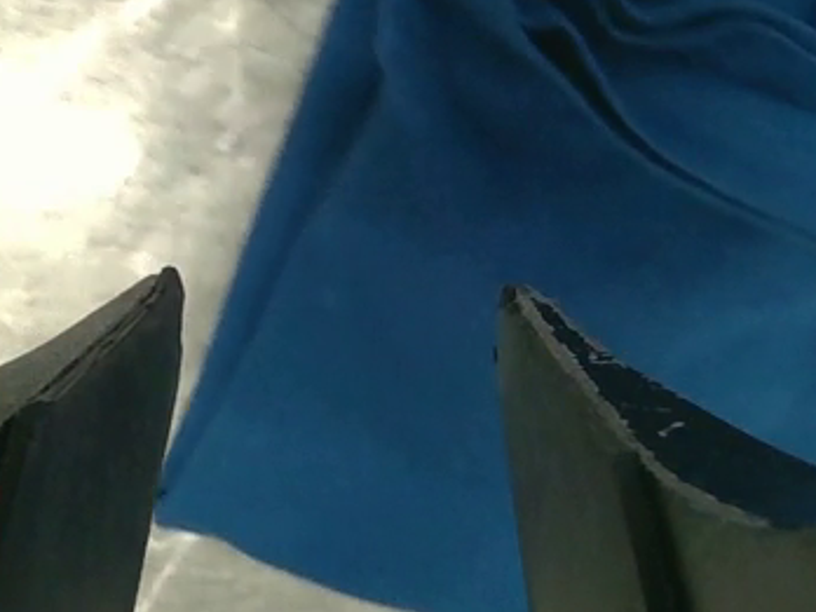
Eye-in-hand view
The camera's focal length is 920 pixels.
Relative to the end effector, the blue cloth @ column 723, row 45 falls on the right.
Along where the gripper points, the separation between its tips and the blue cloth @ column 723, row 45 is 9.0 cm.
